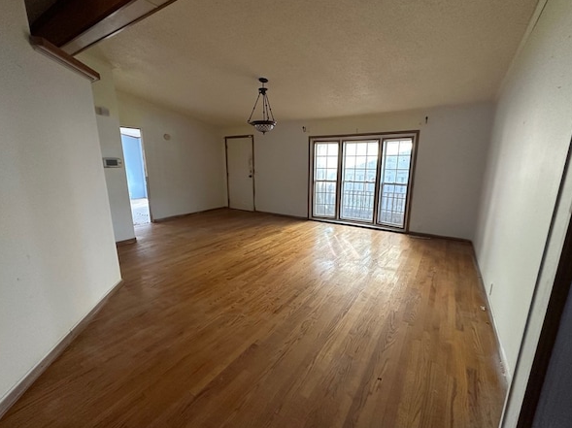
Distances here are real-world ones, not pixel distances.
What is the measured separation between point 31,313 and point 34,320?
0.18 ft

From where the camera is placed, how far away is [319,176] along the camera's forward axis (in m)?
5.71

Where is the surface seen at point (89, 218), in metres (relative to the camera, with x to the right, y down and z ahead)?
(-1.71, 0.05, 2.11)

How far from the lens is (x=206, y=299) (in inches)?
91.8

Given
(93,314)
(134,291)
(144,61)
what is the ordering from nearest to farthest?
(93,314) < (134,291) < (144,61)

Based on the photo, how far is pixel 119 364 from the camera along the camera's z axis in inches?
61.4

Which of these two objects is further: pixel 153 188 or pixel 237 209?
pixel 237 209

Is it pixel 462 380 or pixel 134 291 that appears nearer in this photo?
pixel 462 380

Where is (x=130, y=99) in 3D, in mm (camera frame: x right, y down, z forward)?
(-3002, -2211, 4727)

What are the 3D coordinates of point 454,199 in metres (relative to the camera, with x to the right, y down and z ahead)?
(2.97, -0.25, 4.13)

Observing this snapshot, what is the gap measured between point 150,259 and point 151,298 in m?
1.17

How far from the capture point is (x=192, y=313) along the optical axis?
6.89 ft

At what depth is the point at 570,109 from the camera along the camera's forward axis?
100 cm

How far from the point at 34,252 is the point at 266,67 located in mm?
2870

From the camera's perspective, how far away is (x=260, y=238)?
4.35 meters

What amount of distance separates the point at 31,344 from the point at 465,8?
12.3ft

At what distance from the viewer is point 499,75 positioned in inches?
109

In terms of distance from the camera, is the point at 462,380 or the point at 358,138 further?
the point at 358,138

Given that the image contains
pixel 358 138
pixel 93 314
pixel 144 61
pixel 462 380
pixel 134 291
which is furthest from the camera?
pixel 358 138

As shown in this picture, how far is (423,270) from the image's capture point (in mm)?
2975

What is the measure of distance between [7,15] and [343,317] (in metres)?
2.98

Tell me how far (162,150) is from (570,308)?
623cm

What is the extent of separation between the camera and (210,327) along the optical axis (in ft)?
6.29
